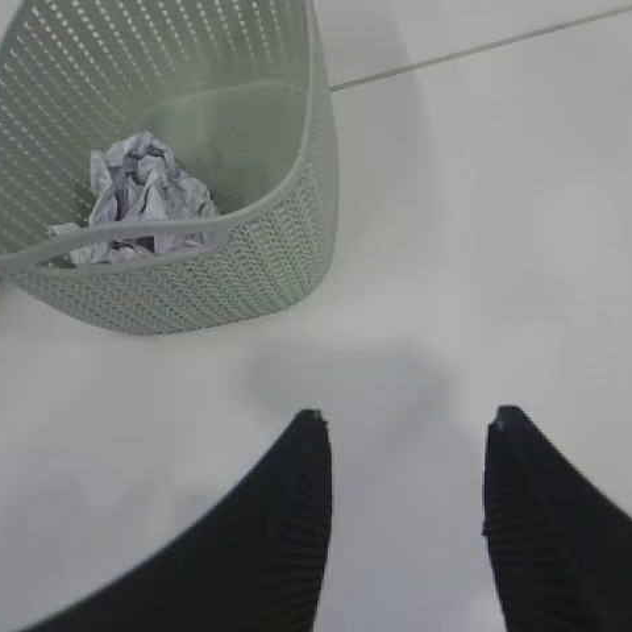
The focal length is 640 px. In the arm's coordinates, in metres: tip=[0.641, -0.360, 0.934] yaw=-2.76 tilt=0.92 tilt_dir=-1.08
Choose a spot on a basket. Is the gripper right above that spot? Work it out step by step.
Basket: pixel (224, 78)
Spot straight below the gripper: (454, 535)
Gap right in the image: about -0.132 m
Gap up in the image: about 0.279 m
Image right, in the arm's axes = (cos(yaw), sin(yaw)) = (cos(-2.76), sin(-2.76)) = (-0.928, -0.372)
Image up, in the arm's axes = (-sin(yaw), cos(yaw)) = (0.372, -0.928)
Move = gap right * image right + gap up * image up = -0.132 * (-0.928, -0.372) + 0.279 * (0.372, -0.928) = (0.226, -0.210) m
Goal = tip + move = (0.641, -0.360) + (0.226, -0.210) = (0.867, -0.570) m
Distance to move = sqrt(0.226^2 + (-0.210)^2) = 0.309 m
Lined up (within 0.02 m)? 0.309 >= 0.02, so no
